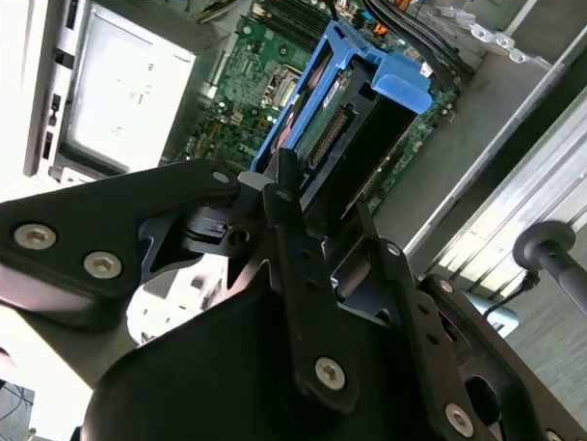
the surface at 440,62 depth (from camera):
0.345 meters
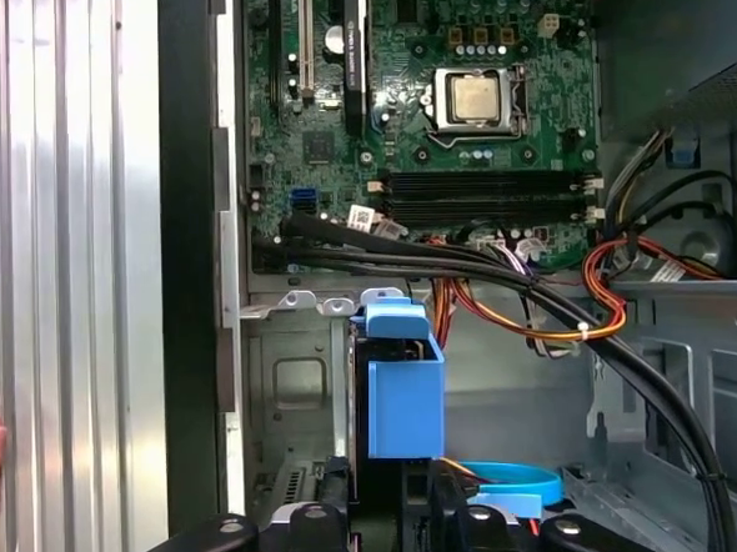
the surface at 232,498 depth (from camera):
0.183 meters
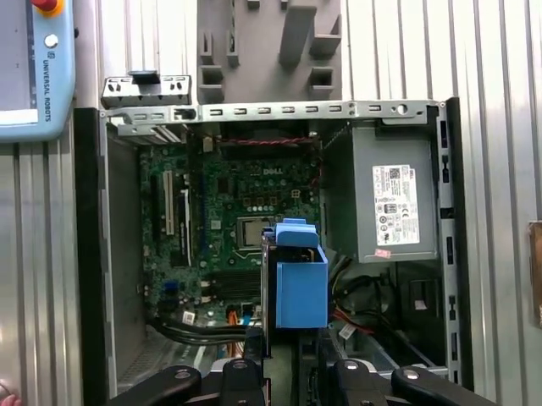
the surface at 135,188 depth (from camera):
0.442 meters
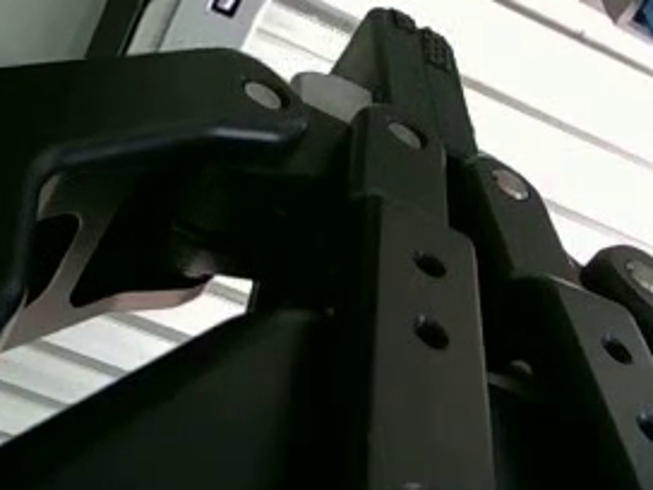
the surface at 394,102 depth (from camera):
0.131 meters
